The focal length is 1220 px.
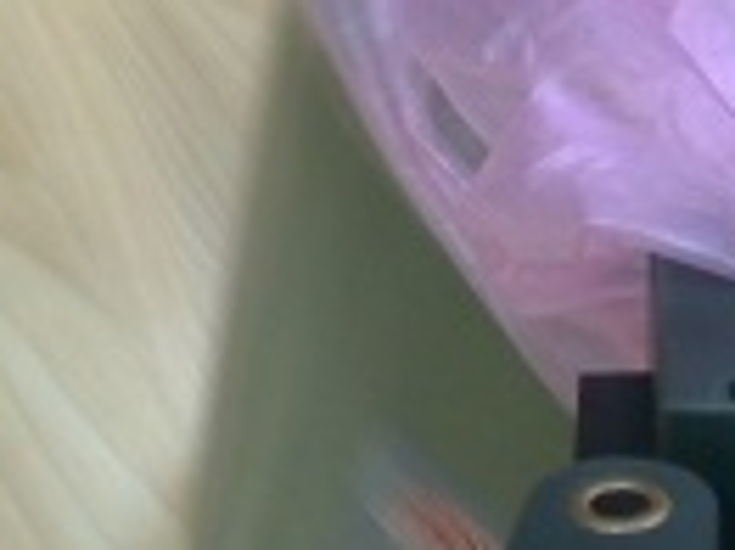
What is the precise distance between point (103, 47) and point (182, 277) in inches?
3.90

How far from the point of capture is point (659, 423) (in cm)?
7.8

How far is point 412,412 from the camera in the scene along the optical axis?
0.176m

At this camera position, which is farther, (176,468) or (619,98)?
(176,468)

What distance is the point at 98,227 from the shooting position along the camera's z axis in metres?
0.374

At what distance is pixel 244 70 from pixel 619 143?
1.119 feet

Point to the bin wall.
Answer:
(339, 390)

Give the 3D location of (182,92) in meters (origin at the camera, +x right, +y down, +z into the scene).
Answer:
(-0.058, -0.060, 0.421)

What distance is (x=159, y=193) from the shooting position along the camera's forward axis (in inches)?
15.34

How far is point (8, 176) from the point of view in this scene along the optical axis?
379 millimetres

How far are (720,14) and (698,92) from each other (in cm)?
1.1

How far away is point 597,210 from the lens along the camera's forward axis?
4.03 inches

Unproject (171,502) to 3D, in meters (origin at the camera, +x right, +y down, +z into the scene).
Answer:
(-0.046, 0.055, 0.322)

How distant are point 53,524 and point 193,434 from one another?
0.134 ft

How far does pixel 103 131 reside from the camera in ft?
1.310

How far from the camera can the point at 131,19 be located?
1.437 feet
